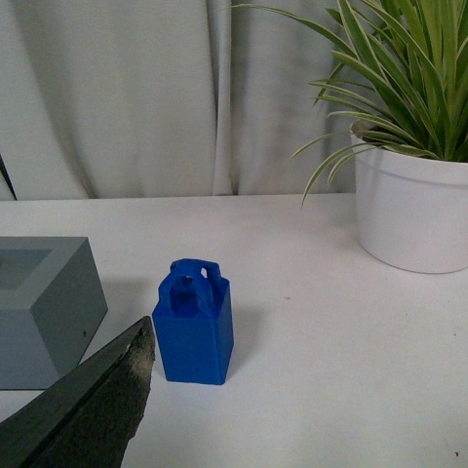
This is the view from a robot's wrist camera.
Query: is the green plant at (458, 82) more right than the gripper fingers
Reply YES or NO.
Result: YES
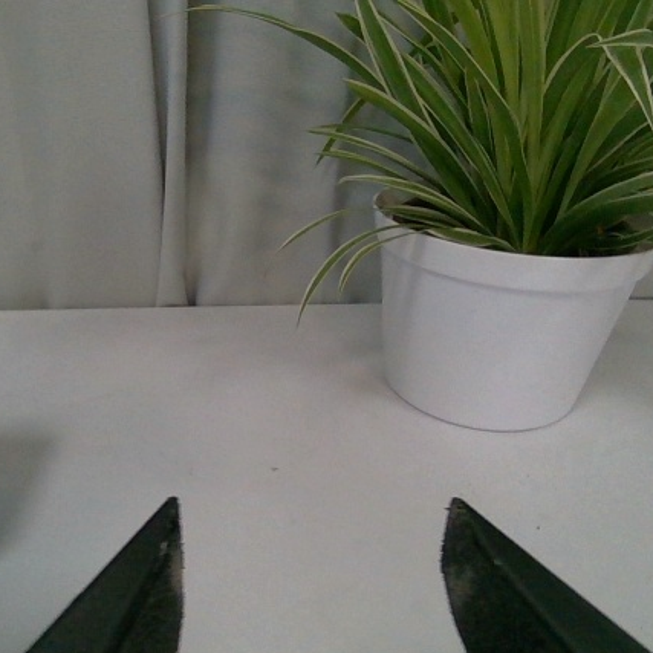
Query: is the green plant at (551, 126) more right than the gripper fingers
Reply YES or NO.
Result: YES
